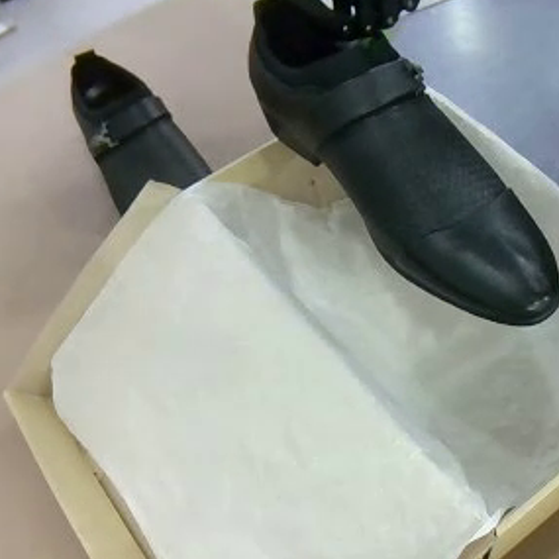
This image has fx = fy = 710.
Width of the shoe near column 350, row 104 please. Use cm.
Measured across, the shoe near column 350, row 104 comes to 7 centimeters.

Measure the shoe near column 350, row 104 to the tan box near column 277, row 169, straight line. Use cm.
The segment joining the shoe near column 350, row 104 and the tan box near column 277, row 169 has a length of 18 centimeters.

